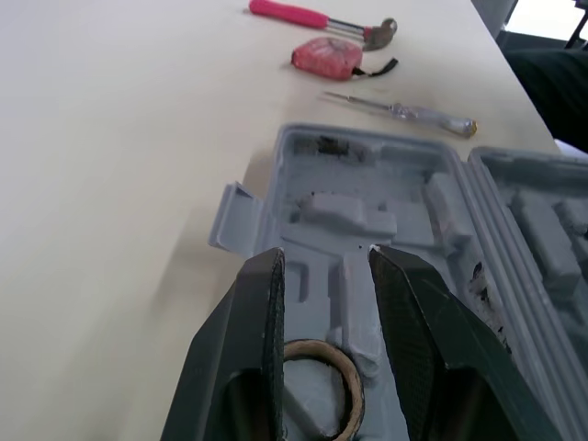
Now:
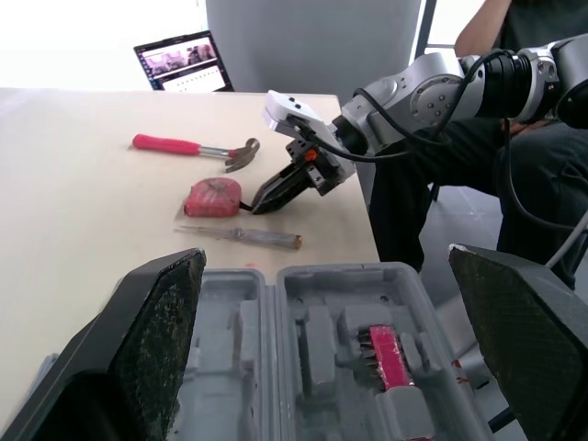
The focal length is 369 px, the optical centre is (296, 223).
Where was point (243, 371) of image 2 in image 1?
[451, 249]
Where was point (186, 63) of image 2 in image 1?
out of view
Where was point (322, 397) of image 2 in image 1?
[556, 292]
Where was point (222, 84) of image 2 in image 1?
out of view
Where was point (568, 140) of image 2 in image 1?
out of view
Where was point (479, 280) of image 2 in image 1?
on the gripper
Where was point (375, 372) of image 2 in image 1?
out of view
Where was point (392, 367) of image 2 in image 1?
out of view
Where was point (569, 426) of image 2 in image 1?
on the gripper
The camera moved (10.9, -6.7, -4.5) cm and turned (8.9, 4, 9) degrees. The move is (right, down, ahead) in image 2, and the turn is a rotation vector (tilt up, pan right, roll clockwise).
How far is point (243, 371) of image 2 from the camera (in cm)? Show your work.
Same point in image 1: (451, 249)
Lens distortion: small
Corrected for the turn = (451, 249) rotated by (-8.9, -4, -9) degrees = (431, 283)
Shift in x = 431 - 243 = 188 px
Pixels from centre = 431 - 296 = 135 px
Depth = (focal length · move right - pixels from centre · move ahead) / shift = (369 · 10.9 - 135 · (-4.5)) / 188 = (4022.1 - (-607.5)) / 188 = 4629.6 / 188 = 24.6 cm
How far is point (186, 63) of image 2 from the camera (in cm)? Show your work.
Same point in image 1: out of view, so can't triangulate
Estimated depth ≈ 103.5 cm
